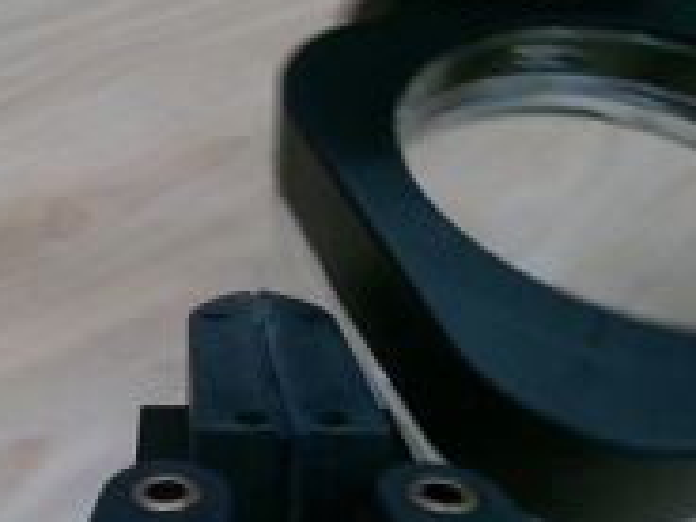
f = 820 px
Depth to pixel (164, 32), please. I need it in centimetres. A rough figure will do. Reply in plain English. Along the camera's viewing axis, pixel (164, 32) is 28 cm out.
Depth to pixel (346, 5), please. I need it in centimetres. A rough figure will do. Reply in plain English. Along the camera's viewing axis, pixel (346, 5) is 30 cm out.
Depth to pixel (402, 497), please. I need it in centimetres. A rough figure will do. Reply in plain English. Along the camera's viewing axis, pixel (402, 497) is 7 cm out.
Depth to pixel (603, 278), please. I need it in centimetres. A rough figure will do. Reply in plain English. Along the camera's viewing axis, pixel (603, 278) is 21 cm out.
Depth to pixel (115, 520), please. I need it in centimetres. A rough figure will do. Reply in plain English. Along the camera's viewing axis, pixel (115, 520) is 6 cm out.
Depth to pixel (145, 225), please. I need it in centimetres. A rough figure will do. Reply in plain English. Along the camera's viewing axis, pixel (145, 225) is 21 cm out.
